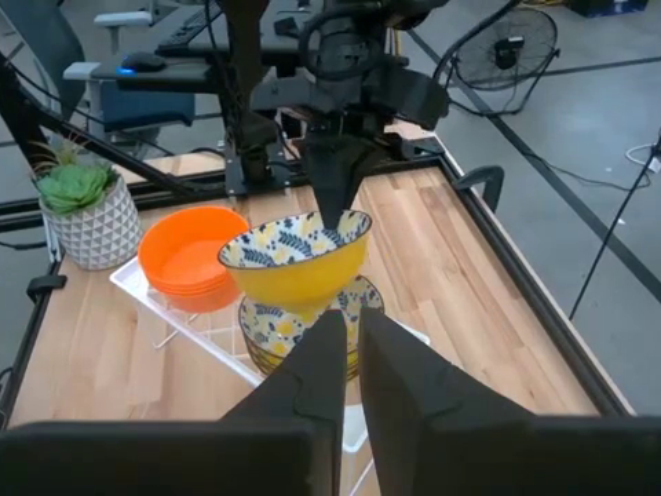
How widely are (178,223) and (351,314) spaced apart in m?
0.243

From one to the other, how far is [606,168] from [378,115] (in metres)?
2.457

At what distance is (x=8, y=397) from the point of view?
22.14 inches

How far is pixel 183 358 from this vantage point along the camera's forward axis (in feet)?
1.998

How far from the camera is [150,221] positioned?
81.4 cm

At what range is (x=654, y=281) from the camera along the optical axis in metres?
1.821

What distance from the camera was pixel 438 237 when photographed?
0.767m

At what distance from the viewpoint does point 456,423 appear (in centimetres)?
5.8

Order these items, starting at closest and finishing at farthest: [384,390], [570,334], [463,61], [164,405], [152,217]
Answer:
[384,390] → [164,405] → [570,334] → [152,217] → [463,61]

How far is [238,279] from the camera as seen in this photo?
1.029 feet

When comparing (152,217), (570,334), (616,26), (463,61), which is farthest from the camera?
(616,26)

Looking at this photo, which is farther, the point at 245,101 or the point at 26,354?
the point at 245,101

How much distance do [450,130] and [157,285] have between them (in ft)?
8.357

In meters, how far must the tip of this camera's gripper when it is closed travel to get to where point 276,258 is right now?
0.286

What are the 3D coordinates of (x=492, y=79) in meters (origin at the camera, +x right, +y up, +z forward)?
(0.971, 1.016, 2.735)

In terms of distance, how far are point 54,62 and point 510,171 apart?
210.1 centimetres

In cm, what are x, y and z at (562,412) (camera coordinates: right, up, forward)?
(27.5, -19.6, 54.0)

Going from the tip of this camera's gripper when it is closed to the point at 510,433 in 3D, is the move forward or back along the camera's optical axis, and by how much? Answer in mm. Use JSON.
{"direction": "back", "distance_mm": 63}

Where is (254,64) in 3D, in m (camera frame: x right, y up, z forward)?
(-0.118, 0.282, 0.680)

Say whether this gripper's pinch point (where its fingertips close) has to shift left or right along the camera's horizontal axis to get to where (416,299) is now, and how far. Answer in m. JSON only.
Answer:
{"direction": "right", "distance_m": 0.122}

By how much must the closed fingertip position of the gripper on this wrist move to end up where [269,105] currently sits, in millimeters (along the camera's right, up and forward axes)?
(-50, 123, 214)

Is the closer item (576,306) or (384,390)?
(384,390)

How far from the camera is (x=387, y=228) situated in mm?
790

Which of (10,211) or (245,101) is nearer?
(245,101)

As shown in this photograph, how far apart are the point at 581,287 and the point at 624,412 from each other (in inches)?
56.72

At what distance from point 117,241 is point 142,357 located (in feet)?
0.693

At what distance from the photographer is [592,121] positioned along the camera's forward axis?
271.2cm
